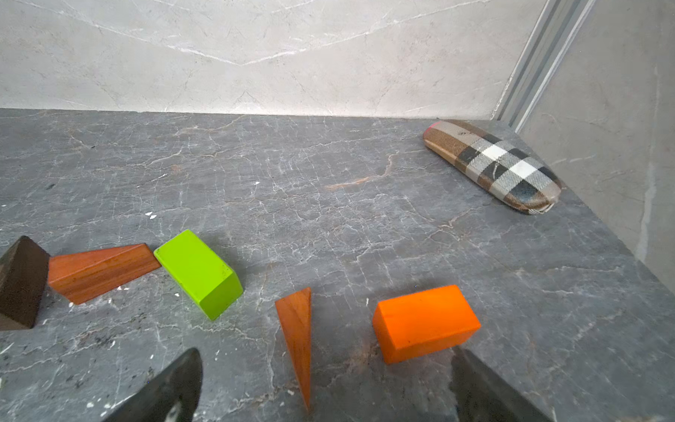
Camera-to-spot at pixel (x=32, y=68) range (centimetres)? Return JSON.
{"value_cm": 36.7}

i need the depth for the spot at pixel (x=72, y=406)
I need it in centimetres. Return JSON.
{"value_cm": 14.4}

Which is the closer of the two, the spot at pixel (x=632, y=307) or the spot at pixel (x=114, y=20)? Return JSON.
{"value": "spot at pixel (x=632, y=307)"}

What's the straight distance from the spot at pixel (x=114, y=20) over to the spot at pixel (x=32, y=68) (centimetres)? Return JSON.
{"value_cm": 15.6}

does the spot at pixel (x=531, y=62) sit further than 90 cm away from the lens
Return JSON.
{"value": false}

distance the spot at pixel (x=412, y=275) and the spot at pixel (x=531, y=62)
I need it in centimetres. Return JSON.
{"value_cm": 39.5}

Say the depth of the spot at pixel (x=412, y=275). I need it in centimetres. Return JSON.
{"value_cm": 21.8}

